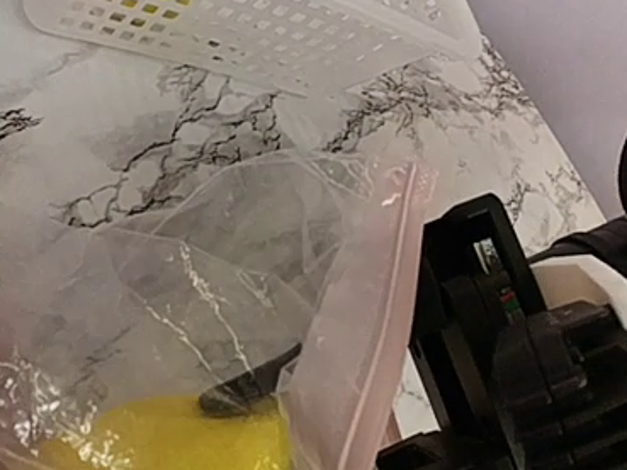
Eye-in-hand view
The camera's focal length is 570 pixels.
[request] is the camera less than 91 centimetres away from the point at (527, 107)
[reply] Yes.
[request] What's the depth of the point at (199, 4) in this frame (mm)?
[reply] ~236 millimetres.
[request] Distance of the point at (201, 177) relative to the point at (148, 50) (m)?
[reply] ~0.073 metres.
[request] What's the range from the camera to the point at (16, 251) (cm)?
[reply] ~19.3 centimetres.
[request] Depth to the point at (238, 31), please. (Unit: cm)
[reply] ~26.2 centimetres.
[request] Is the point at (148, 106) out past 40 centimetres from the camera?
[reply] No.
